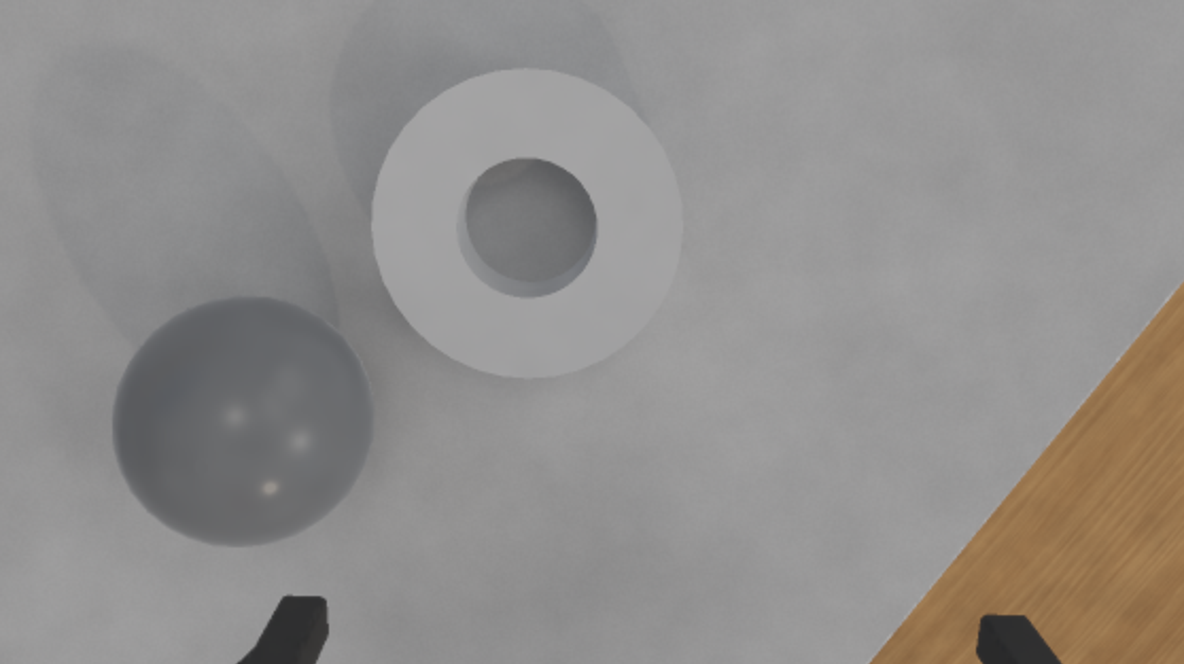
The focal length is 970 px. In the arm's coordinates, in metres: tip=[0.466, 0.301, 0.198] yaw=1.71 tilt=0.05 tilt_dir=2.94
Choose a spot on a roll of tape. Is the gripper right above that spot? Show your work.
Roll of tape: pixel (499, 304)
Spot straight below the gripper: (619, 402)
Offset right in the image ≈ -0.029 m
Offset up in the image ≈ 0.030 m
Image right, in the arm's axes = (cos(yaw), sin(yaw)) = (cos(1.71), sin(1.71)) = (-0.139, 0.990)
Image up, in the arm's axes = (-sin(yaw), cos(yaw)) = (-0.990, -0.139)
Move = offset right × image right + offset up × image up = -0.029 × (-0.139, 0.990) + 0.030 × (-0.990, -0.139) = (-0.026, -0.033) m
Target = tip + move = (0.466, 0.301) + (-0.026, -0.033) = (0.440, 0.268) m
Length of the move = √((-0.026)² + (-0.033)²) = 0.042 m
Lined up (within 0.02 m)? 0.042 ≥ 0.02, so no
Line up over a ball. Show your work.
Ball: pixel (242, 421)
Spot straight below the gripper: (619, 402)
Offset right in the image ≈ -0.078 m
Offset up in the image ≈ 0.013 m
Image right, in the arm's axes = (cos(yaw), sin(yaw)) = (cos(1.71), sin(1.71)) = (-0.139, 0.990)
Image up, in the arm's axes = (-sin(yaw), cos(yaw)) = (-0.990, -0.139)
Move = offset right × image right + offset up × image up = -0.078 × (-0.139, 0.990) + 0.013 × (-0.990, -0.139) = (-0.002, -0.079) m
Target = tip + move = (0.466, 0.301) + (-0.002, -0.079) = (0.464, 0.222) m
Length of the move = √((-0.002)² + (-0.079)²) = 0.079 m
Already lined up (within 0.02 m)? 0.079 ≥ 0.02, so no
